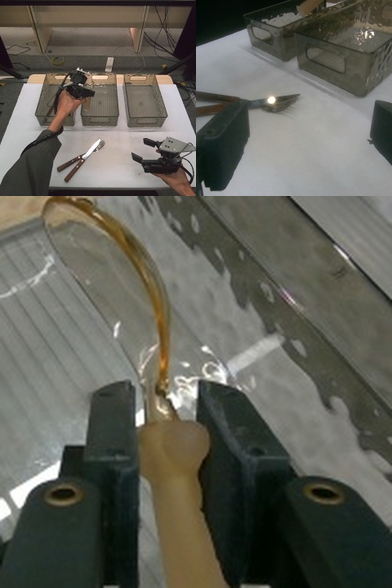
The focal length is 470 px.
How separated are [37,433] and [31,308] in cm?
7.6

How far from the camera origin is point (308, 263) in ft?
0.806

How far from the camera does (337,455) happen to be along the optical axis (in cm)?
23.3

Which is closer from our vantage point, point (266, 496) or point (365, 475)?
point (266, 496)

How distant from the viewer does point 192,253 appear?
0.798 feet

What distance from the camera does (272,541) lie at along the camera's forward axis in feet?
0.267

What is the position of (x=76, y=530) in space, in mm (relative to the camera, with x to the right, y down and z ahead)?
(-16, 19, 62)

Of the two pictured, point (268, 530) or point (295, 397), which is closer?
point (268, 530)

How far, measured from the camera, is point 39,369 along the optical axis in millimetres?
241

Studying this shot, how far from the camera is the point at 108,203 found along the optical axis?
28.6 cm

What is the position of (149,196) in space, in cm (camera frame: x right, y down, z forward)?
(-2.6, -10.6, 25.2)

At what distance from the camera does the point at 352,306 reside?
240 millimetres

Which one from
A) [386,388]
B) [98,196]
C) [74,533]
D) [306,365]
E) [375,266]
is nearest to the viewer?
[74,533]

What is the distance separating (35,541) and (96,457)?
2.2 centimetres

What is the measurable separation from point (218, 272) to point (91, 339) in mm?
79

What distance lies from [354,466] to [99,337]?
0.478ft

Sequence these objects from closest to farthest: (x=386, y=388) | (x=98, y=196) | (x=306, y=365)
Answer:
(x=306, y=365) < (x=386, y=388) < (x=98, y=196)

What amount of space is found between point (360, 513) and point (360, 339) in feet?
0.614

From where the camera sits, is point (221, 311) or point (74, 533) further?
point (221, 311)

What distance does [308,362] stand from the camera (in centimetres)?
21.7

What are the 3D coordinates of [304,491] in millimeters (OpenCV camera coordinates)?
(16, 16, 76)

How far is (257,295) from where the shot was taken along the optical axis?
22.2 cm

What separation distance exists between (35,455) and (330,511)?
0.180 metres
